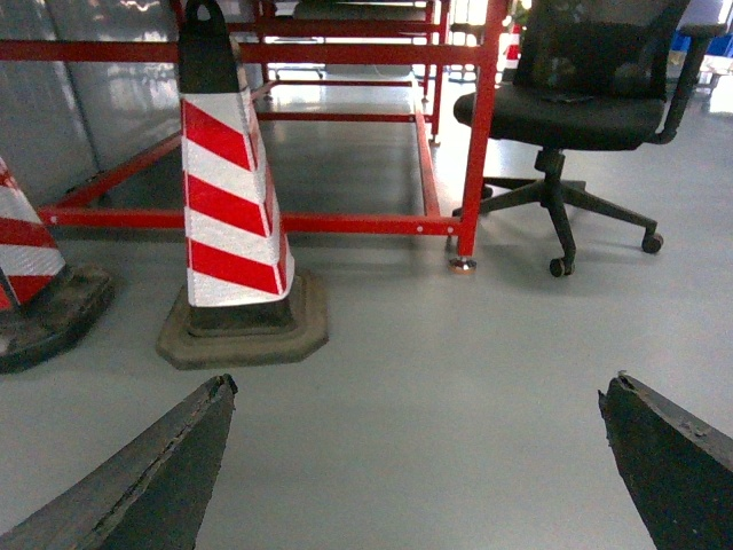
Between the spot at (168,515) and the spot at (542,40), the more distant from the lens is the spot at (542,40).
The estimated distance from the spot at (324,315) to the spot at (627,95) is 111.3 cm.
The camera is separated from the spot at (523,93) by 132.8 cm.
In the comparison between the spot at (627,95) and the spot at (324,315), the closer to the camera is the spot at (324,315).
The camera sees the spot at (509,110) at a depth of 115.4 cm.
